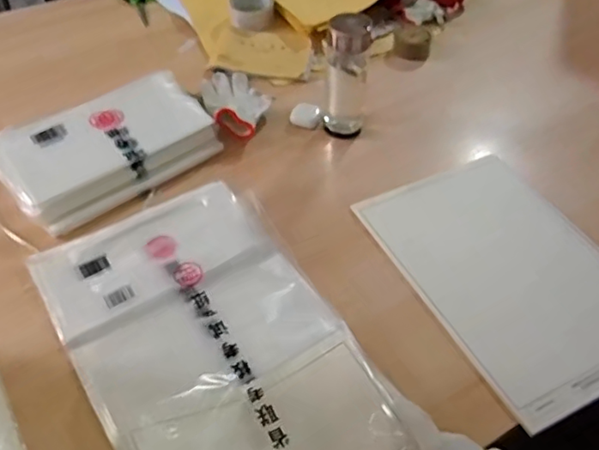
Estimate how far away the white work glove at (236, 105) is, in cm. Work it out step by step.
Edge pixels: (202, 81), (255, 130)
Actual size: about 12.3 cm
Size in the image = sqrt((255 - 202)^2 + (130 - 81)^2) = 72 px
Focal length: about 570 px
Distance from the camera = focal length * actual size / size in the image = 570 * 12.3 / 72 = 97.4 cm
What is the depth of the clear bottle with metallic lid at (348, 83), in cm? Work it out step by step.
Edge pixels: (352, 13), (340, 137)
Actual size: about 19.3 cm
Size in the image = sqrt((352 - 340)^2 + (137 - 13)^2) = 125 px
Distance from the camera = focal length * actual size / size in the image = 570 * 19.3 / 125 = 88.0 cm
